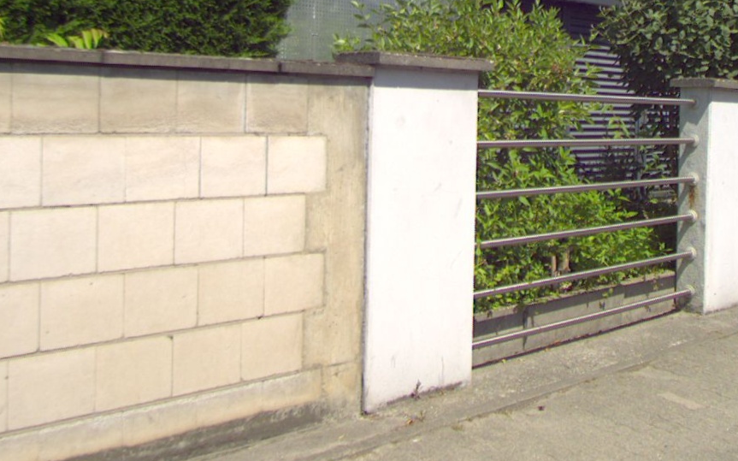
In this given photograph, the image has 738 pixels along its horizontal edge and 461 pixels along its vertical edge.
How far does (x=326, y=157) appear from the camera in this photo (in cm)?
374

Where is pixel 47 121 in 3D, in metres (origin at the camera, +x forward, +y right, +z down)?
(3.01, -1.13, -0.37)

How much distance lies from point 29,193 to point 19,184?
0.16 ft

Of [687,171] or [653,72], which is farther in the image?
[653,72]

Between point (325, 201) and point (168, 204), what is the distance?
725mm

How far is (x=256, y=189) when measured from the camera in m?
3.54

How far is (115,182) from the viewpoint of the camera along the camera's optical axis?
10.4ft

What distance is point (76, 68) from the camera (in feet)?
9.94

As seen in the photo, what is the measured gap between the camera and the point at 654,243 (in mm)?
6817

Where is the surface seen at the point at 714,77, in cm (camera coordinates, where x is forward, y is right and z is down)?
(665, 279, -118)

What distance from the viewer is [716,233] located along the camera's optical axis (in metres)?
5.99

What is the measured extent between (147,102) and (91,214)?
17.5 inches

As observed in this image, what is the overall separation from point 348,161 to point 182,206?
806mm

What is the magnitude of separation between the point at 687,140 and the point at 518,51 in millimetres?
1400

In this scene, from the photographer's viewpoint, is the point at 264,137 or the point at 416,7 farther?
the point at 416,7

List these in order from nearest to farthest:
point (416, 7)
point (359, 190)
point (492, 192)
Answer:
point (359, 190)
point (492, 192)
point (416, 7)

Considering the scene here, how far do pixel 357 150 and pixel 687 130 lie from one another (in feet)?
10.4

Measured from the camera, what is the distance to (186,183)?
132 inches

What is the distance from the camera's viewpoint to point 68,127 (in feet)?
10.0

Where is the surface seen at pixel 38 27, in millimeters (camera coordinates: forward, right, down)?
(3792, -1484, -880)

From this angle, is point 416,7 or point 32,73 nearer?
point 32,73

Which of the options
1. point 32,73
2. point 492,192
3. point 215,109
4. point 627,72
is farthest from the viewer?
point 627,72

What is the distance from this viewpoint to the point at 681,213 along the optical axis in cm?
577
